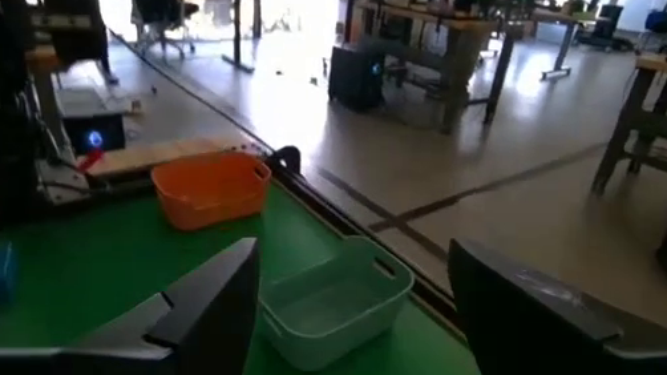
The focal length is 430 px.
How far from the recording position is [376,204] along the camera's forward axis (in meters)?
2.34

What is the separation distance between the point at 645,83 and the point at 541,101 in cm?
198.6

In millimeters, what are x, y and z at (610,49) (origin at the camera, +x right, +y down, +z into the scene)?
(3531, -1753, 5530)

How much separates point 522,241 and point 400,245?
62.9 cm

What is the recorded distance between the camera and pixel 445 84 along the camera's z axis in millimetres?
3481

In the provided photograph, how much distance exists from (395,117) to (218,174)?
120.84 inches

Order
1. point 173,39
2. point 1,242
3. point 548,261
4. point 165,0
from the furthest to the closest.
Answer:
point 173,39 > point 165,0 > point 548,261 > point 1,242

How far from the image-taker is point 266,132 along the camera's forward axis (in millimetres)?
3080

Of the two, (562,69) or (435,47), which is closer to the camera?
(435,47)

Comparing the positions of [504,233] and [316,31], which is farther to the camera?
[316,31]

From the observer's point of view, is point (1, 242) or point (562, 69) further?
point (562, 69)

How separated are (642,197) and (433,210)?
1404 millimetres

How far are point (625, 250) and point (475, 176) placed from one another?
0.89 meters

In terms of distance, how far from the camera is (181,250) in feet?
1.76

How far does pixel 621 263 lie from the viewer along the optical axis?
2.05 meters

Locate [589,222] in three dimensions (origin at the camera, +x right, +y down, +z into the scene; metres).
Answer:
(1.379, 0.190, 2.347)

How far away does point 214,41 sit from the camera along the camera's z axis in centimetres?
463.2

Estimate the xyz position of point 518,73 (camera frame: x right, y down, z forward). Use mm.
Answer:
(2180, -1338, 5110)

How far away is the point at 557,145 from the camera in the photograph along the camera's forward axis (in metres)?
3.31

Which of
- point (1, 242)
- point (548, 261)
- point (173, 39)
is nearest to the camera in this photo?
point (1, 242)

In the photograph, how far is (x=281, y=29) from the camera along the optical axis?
4577 mm

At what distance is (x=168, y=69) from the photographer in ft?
14.02

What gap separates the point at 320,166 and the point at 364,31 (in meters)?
1.79
